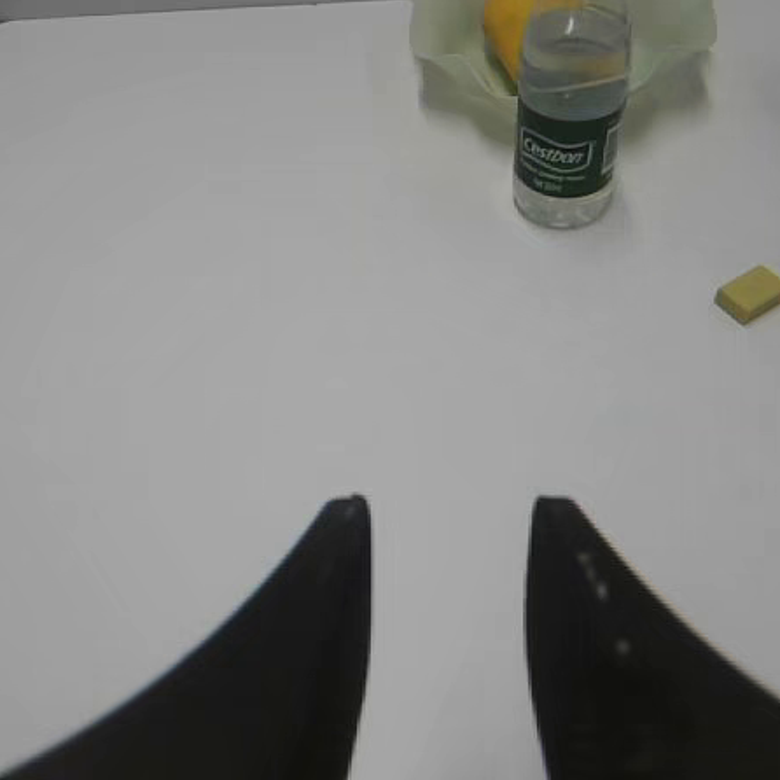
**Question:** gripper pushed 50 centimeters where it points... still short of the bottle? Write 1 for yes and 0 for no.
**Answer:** 0

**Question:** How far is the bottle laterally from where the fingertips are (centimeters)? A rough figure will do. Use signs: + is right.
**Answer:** 7

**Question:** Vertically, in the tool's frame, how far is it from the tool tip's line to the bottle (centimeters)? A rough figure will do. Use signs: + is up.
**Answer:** 4

